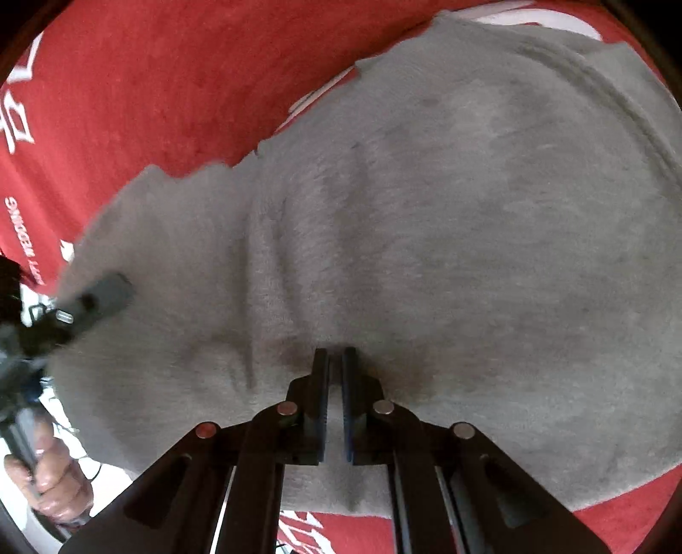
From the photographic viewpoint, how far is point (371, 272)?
0.12m

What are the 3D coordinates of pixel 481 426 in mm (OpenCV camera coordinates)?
(58, 54, 80)

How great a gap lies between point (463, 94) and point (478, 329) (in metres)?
0.12

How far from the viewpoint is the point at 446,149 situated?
101mm

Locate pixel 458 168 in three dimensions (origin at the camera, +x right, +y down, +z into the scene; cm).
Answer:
(5.5, -5.3, 9.8)

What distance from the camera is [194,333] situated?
171mm

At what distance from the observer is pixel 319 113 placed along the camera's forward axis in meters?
0.15

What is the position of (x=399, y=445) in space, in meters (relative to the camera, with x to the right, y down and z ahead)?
(0.019, 0.044, 0.063)

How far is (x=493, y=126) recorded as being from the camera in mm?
89

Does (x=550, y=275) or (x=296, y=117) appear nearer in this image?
(x=550, y=275)

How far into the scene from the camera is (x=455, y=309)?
95mm

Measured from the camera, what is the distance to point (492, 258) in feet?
0.29

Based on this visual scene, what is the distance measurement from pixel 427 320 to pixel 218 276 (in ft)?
0.47

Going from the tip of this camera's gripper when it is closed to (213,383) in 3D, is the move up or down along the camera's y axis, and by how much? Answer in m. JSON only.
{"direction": "down", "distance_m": 0.027}

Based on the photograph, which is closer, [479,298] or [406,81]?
[479,298]

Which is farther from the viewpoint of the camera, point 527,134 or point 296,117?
point 296,117

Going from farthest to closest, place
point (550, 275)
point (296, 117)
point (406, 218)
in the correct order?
point (296, 117) → point (406, 218) → point (550, 275)

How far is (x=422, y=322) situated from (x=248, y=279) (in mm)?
109

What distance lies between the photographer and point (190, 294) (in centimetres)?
18.1

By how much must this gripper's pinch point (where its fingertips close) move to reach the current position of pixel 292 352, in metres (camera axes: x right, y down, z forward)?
(-0.022, -0.004, 0.002)

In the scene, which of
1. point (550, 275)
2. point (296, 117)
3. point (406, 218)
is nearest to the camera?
point (550, 275)

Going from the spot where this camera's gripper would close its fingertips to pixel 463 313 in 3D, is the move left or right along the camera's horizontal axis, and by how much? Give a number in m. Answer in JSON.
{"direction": "right", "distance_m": 0.050}

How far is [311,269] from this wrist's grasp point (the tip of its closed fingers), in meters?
0.05

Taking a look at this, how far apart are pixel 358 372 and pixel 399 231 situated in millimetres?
62

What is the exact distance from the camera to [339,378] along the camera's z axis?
0.11m

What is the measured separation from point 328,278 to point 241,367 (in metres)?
0.08

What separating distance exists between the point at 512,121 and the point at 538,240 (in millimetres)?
61
